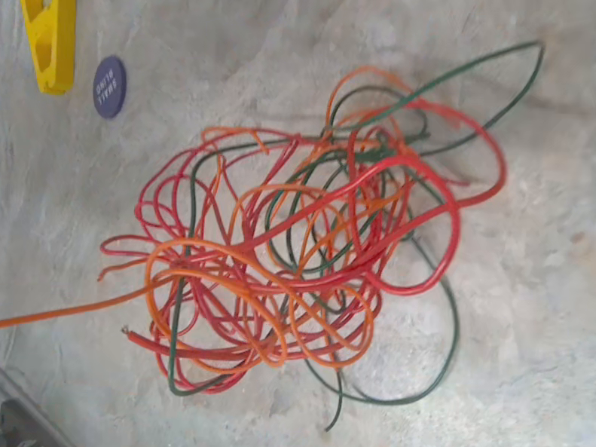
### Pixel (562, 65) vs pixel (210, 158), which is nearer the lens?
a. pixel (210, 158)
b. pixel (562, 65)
b. pixel (562, 65)

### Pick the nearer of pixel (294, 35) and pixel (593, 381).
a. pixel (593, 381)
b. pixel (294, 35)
a. pixel (593, 381)

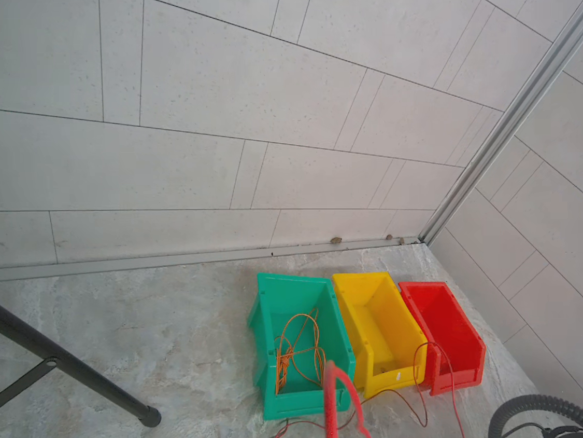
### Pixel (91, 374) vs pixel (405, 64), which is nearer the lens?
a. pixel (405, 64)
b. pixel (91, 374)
b. pixel (91, 374)

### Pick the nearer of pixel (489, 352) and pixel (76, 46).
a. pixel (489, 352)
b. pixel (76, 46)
b. pixel (76, 46)

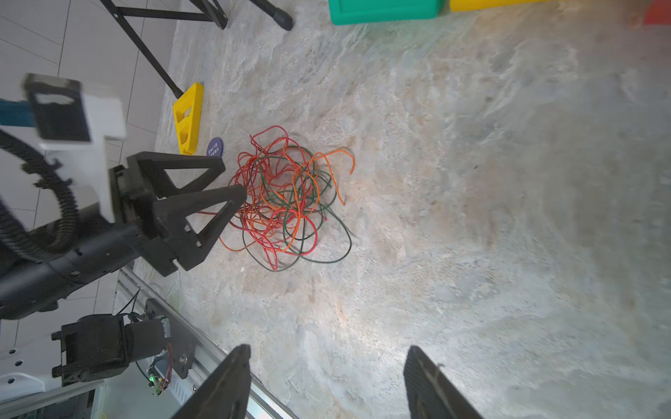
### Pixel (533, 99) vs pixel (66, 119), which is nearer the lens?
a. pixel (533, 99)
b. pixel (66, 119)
b. pixel (66, 119)

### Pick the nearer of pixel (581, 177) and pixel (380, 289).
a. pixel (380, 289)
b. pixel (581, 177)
b. pixel (581, 177)

